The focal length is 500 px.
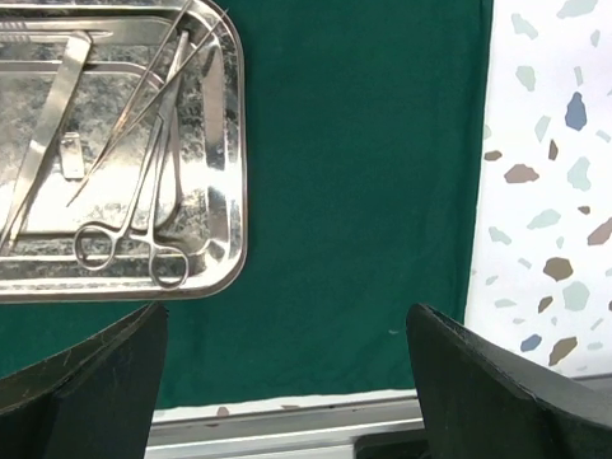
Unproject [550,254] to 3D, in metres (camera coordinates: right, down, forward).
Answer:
(0.157, 0.017, 0.324)

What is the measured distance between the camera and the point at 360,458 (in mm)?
358

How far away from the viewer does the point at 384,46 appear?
264mm

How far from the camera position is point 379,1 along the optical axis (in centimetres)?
25.6

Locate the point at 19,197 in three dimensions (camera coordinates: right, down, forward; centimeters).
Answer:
(-15.7, -1.8, 27.0)

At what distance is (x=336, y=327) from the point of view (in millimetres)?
323

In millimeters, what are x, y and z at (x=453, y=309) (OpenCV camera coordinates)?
(96, 52, 326)

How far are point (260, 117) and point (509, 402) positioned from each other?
0.711 feet

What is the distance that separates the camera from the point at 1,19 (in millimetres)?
239

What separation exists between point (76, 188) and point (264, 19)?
134mm

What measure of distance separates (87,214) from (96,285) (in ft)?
0.14

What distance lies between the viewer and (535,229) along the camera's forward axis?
317 millimetres

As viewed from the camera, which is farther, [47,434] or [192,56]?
[192,56]

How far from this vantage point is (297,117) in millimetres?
272

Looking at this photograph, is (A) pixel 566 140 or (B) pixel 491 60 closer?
(B) pixel 491 60

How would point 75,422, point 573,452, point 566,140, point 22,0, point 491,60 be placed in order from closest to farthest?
1. point 573,452
2. point 75,422
3. point 22,0
4. point 491,60
5. point 566,140

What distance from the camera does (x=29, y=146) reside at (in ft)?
0.86

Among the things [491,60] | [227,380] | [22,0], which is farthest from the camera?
[227,380]

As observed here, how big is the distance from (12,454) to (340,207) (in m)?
0.24

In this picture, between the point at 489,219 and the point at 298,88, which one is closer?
the point at 298,88

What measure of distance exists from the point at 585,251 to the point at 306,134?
7.83 inches

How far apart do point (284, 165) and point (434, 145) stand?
0.09m

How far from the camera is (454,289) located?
1.055 ft
